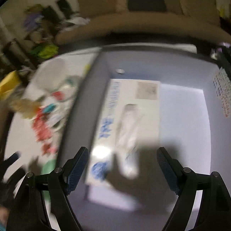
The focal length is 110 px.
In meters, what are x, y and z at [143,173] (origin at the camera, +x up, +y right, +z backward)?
(-0.104, 0.048, -0.173)

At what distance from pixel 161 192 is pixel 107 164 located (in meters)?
0.117

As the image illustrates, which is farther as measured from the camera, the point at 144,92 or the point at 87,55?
the point at 87,55

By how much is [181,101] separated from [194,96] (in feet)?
0.143

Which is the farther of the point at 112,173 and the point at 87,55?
the point at 87,55

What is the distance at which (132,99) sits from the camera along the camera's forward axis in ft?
0.778

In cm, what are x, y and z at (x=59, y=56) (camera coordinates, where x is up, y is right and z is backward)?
(30.6, -30.0, -45.8)

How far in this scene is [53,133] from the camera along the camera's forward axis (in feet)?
0.845

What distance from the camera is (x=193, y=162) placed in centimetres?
15.7

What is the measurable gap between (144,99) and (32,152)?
34.7cm

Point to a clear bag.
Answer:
(130, 128)

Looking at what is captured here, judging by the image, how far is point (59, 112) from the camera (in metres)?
0.283

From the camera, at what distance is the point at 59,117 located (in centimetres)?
27.5

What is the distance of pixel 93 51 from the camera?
1.257 feet

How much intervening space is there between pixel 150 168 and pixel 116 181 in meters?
0.066

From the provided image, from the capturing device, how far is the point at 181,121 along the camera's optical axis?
0.198 meters

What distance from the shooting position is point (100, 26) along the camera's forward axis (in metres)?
0.680

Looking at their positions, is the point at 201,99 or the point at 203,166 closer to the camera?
the point at 203,166
